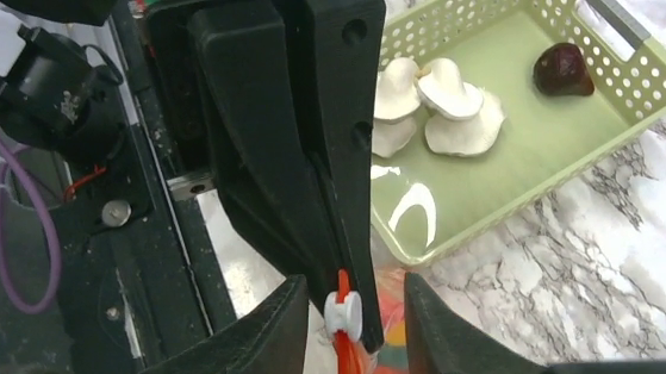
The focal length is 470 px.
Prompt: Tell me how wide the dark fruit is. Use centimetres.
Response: 4.9 centimeters

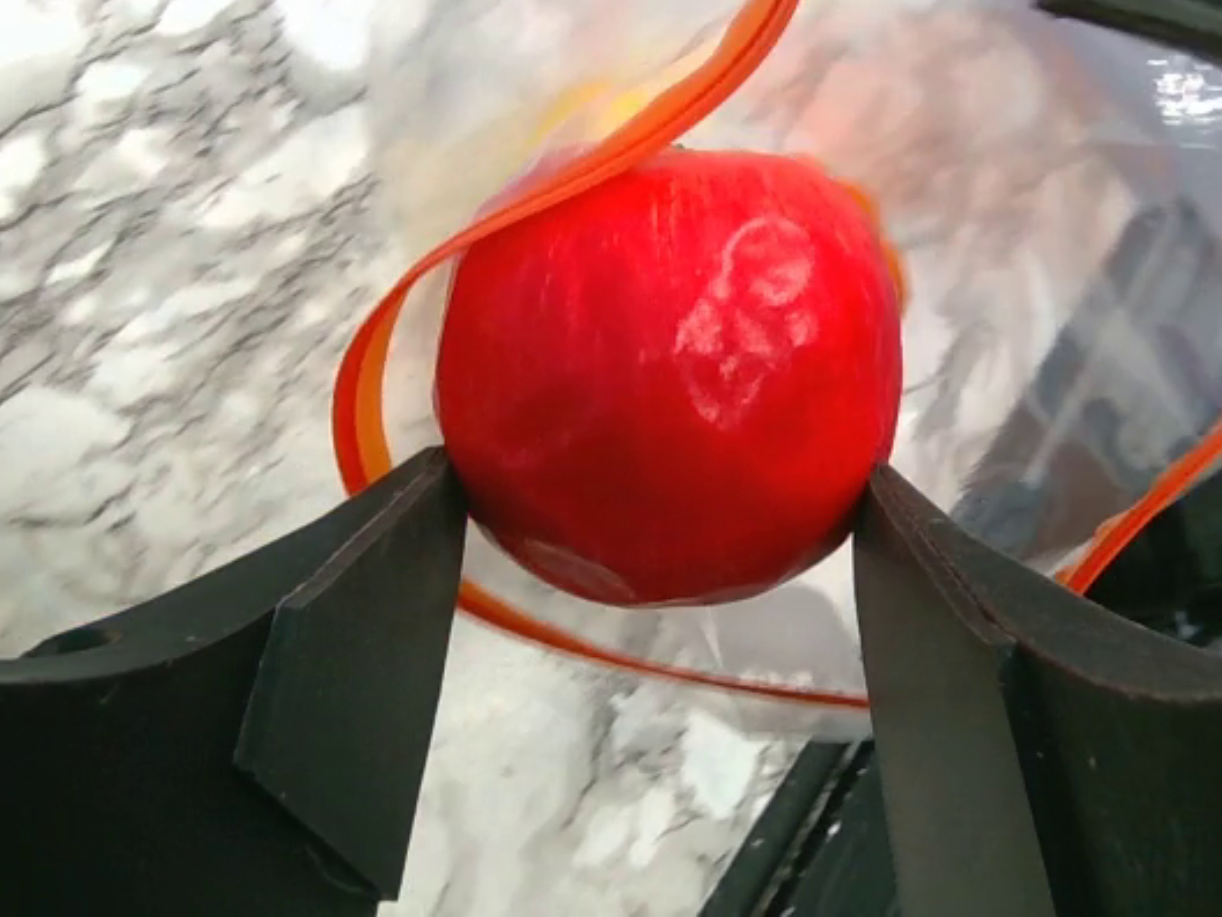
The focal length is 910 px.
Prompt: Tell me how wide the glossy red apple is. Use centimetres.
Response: 6.8 centimeters

